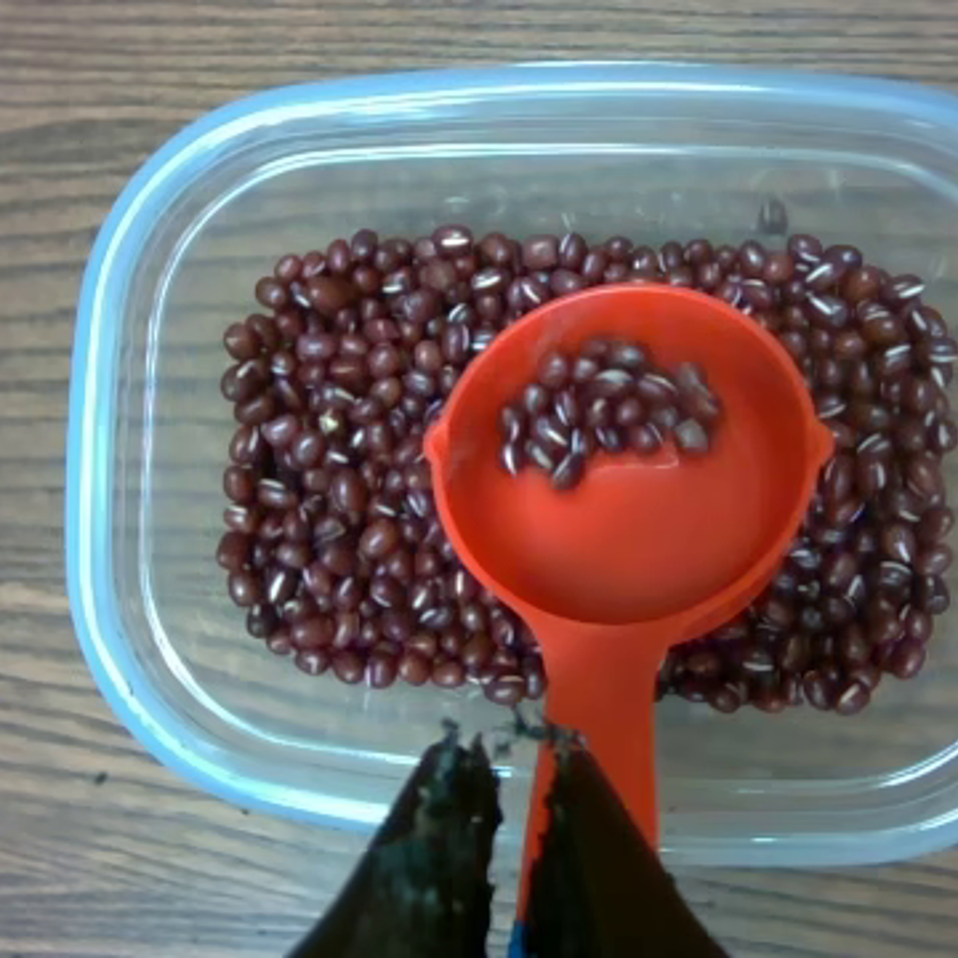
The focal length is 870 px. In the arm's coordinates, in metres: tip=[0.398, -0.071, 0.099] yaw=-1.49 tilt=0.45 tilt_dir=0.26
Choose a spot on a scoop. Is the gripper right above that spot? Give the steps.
Scoop: pixel (629, 560)
Going straight down, the gripper lands at: (551, 711)
Error right in the picture ≈ 0.013 m
Error up in the picture ≈ 0.021 m
Picture right, in the arm's axes = (cos(yaw), sin(yaw)) = (cos(-1.49), sin(-1.49)) = (0.081, -0.997)
Picture up, in the arm's axes = (-sin(yaw), cos(yaw)) = (0.997, 0.081)
Move = error right * picture right + error up * picture up = 0.013 * (0.081, -0.997) + 0.021 * (0.997, 0.081) = (0.022, -0.011) m
Target = tip + move = (0.398, -0.071) + (0.022, -0.011) = (0.420, -0.082) m
Distance to move = sqrt(0.022^2 + (-0.011)^2) = 0.025 m
Lined up (within 0.02 m)? 0.025 >= 0.02, so no
